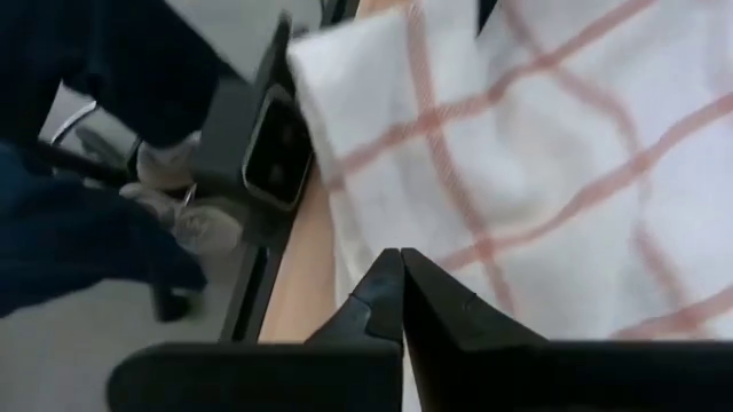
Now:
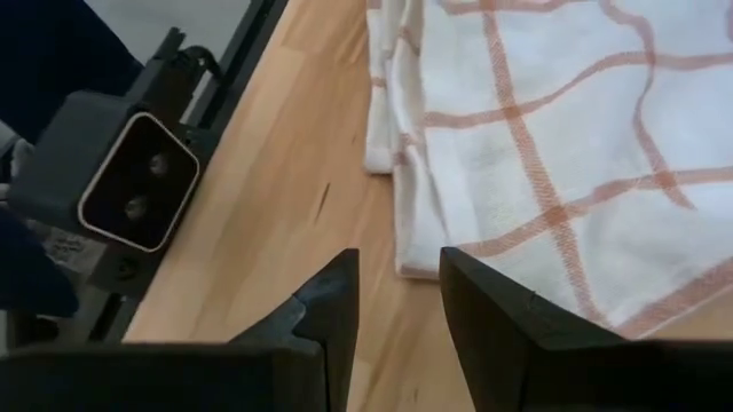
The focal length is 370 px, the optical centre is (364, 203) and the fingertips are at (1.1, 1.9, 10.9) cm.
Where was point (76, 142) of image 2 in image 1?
[230, 121]
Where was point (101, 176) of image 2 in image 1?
[255, 143]
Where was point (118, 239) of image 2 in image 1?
[265, 199]
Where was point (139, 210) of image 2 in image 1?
[278, 174]
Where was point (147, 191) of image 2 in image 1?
[281, 160]
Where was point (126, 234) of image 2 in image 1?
[272, 194]
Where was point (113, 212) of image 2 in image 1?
[263, 175]
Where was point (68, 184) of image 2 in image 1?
[232, 154]
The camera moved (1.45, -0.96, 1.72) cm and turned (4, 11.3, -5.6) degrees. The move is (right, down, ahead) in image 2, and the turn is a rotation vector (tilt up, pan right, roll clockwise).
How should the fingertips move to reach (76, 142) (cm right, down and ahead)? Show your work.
Same point in image 1: (230, 121)
Lens distortion: small
Corrected for the turn = (230, 121) rotated by (-4, -11.3, 5.6) degrees = (151, 124)
Shift in x = 151 - 76 = 75 px
Pixels from centre = 151 - 364 = -213 px
Depth = (focal length * move right - pixels from centre * move ahead) / shift = (370 * 1.45 - (-213) * 1.72) / 75 = (536.5 - (-366.36)) / 75 = 902.86 / 75 = 12.0 cm
Right of the camera ≈ -9.5 cm
Down from the camera ≈ -2.0 cm
Offset = (right, down, depth) - fingertips = (-9.5, -2.0, 12.0) - (1.1, 1.9, 10.9) = (-10.6, -3.9, 1.1) cm
Would the fingertips close on that exact spot? no
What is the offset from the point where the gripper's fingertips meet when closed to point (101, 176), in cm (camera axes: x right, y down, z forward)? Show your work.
Same point in image 1: (255, 143)
Lens distortion: small
Corrected for the turn = (255, 143) rotated by (-4, -11.3, 5.6) degrees = (177, 151)
Shift in x = 177 - 101 = 76 px
Pixels from centre = 177 - 364 = -187 px
Depth = (focal length * move right - pixels from centre * move ahead) / shift = (370 * 1.45 - (-187) * 1.72) / 76 = (536.5 - (-321.64)) / 76 = 858.14 / 76 = 11.3 cm
Right of the camera = (x - centre x) * depth / focal length = (101 - 364) * 11.3 / 370 = -8.0 cm
Down from the camera = (y - centre y) * depth / focal length = (176 - 203) * 11.3 / 370 = -0.8 cm
Offset = (right, down, depth) - fingertips = (-8.0, -0.8, 11.3) - (1.1, 1.9, 10.9) = (-9.1, -2.7, 0.4) cm
Would the fingertips close on that exact spot? no
